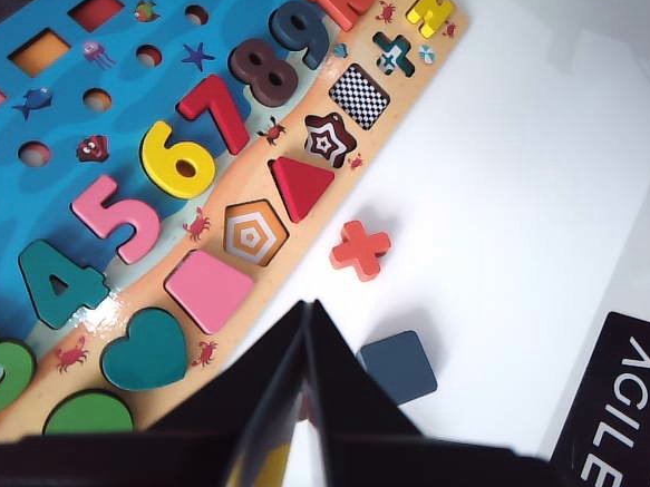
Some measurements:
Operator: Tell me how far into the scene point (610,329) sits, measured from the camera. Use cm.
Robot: 32.9 cm.
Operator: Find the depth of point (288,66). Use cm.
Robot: 31.3 cm.
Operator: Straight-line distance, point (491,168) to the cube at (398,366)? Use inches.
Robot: 6.5 in.
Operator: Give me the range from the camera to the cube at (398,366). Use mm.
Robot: 280 mm.
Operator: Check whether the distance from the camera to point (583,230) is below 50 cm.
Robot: Yep.
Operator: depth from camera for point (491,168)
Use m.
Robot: 0.359 m.
